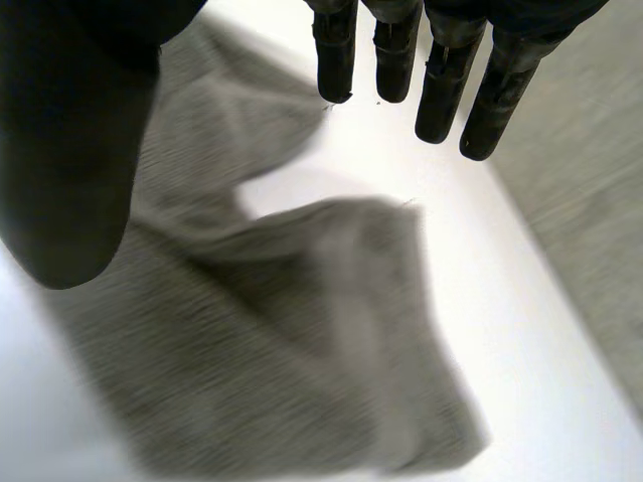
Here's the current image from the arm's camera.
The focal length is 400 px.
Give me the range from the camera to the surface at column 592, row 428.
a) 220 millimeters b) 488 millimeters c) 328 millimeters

b

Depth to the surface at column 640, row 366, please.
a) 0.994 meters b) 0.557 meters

b

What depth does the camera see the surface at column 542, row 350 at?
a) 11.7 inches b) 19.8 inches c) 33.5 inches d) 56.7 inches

b

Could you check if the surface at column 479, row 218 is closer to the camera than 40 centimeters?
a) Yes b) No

b

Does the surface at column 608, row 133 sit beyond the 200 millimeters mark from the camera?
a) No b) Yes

b

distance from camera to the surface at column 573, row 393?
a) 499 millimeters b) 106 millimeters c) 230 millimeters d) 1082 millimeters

a

